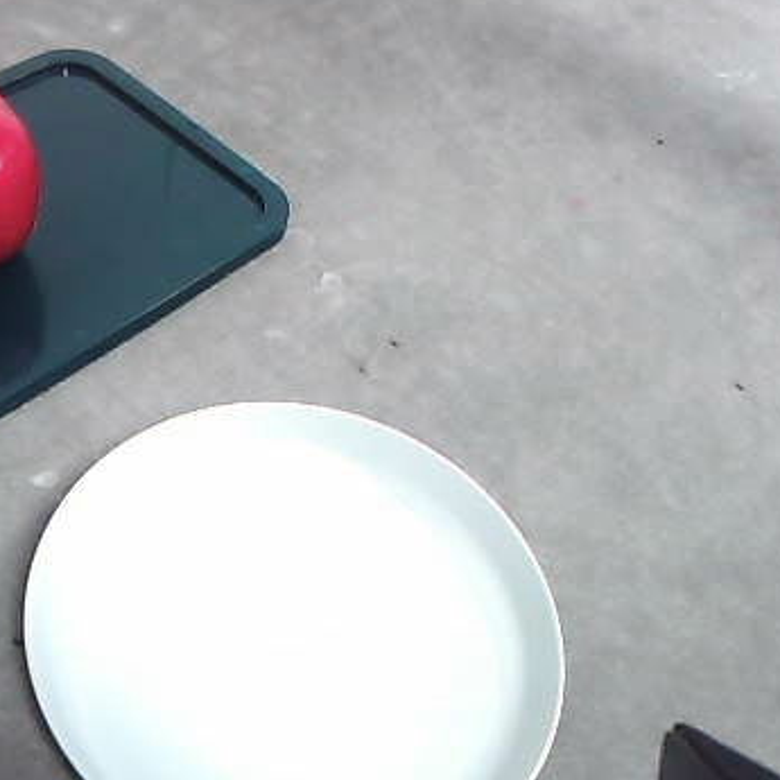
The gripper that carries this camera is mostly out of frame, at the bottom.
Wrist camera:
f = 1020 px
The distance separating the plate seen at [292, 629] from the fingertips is 0.241 m.
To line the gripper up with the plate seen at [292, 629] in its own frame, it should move 0.001 m right and 0.095 m down.
